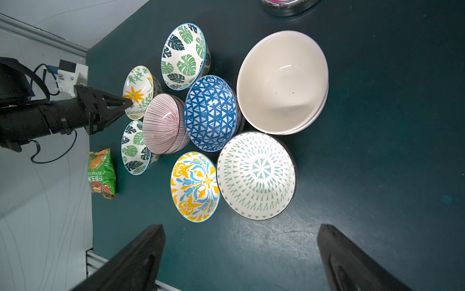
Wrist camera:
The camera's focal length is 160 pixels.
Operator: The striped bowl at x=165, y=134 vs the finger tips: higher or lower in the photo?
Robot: In the photo, the striped bowl at x=165, y=134 appears higher than the finger tips.
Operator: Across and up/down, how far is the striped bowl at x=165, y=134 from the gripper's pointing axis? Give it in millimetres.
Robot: Shift 161 millimetres left and 62 millimetres down.
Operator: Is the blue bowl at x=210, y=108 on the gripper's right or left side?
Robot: My answer: left.
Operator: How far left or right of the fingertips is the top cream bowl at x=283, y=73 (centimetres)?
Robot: It comes to 7.0 centimetres right.
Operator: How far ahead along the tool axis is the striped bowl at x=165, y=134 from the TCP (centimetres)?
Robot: About 27.4 centimetres.
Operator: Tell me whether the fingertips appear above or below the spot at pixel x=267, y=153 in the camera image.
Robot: In the camera image, the fingertips are below the spot at pixel x=267, y=153.
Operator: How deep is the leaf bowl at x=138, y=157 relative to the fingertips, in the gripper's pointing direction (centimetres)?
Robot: Approximately 30.8 centimetres.
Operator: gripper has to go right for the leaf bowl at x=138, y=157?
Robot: No.
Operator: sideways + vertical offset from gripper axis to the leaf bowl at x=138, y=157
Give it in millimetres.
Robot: Move the gripper 262 millimetres left and 138 millimetres down.
